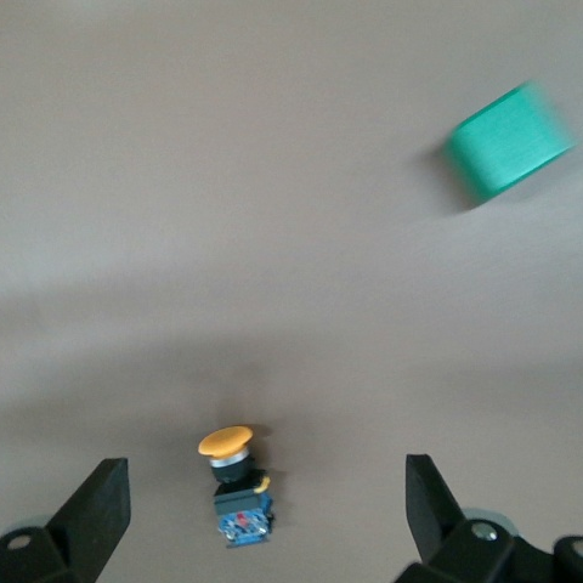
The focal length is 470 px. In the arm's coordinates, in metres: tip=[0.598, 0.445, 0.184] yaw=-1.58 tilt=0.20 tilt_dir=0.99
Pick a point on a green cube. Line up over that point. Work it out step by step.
Green cube: pixel (513, 136)
Where the gripper would land: (324, 372)
Error right in the image ≈ 0.120 m
Error up in the image ≈ 0.151 m
Image right, in the arm's axes = (cos(yaw), sin(yaw)) = (cos(-1.58), sin(-1.58)) = (-0.009, -1.000)
Image up, in the arm's axes = (-sin(yaw), cos(yaw)) = (1.000, -0.009)
Move = error right × image right + error up × image up = 0.120 × (-0.009, -1.000) + 0.151 × (1.000, -0.009) = (0.150, -0.121) m
Target = tip + move = (0.598, 0.445) + (0.150, -0.121) = (0.748, 0.324) m
Length of the move = √(0.150² + (-0.121)²) = 0.193 m
Lined up before moving (within 0.02 m)? 0.193 ≥ 0.02, so no
